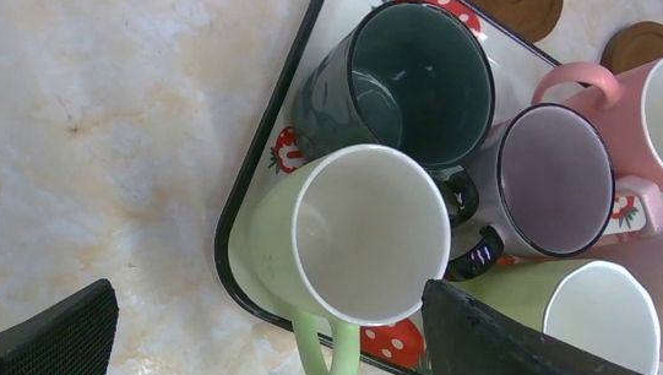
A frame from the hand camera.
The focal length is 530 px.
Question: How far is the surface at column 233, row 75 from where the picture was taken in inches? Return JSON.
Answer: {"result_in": 13.2}

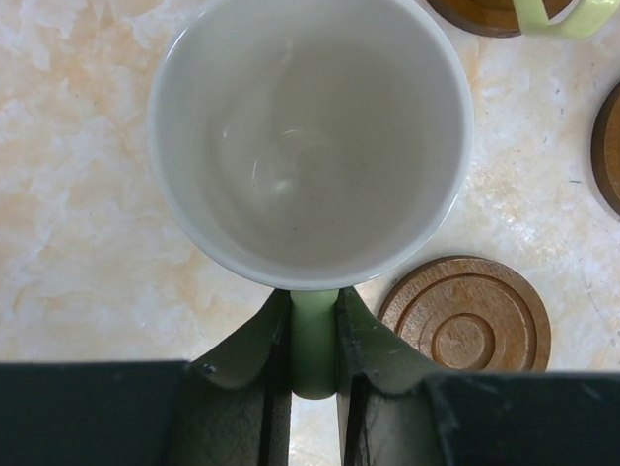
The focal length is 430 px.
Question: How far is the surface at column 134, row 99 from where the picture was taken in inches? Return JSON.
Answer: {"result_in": 9.4}

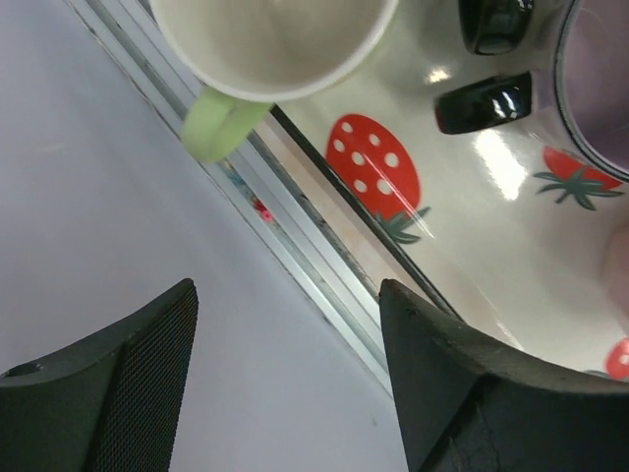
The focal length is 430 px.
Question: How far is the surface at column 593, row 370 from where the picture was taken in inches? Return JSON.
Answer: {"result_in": 10.4}

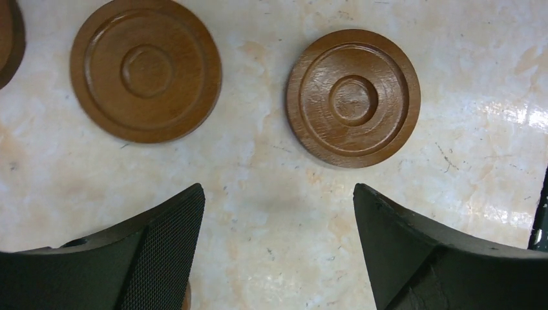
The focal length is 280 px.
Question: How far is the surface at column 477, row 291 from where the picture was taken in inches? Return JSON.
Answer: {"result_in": 2.3}

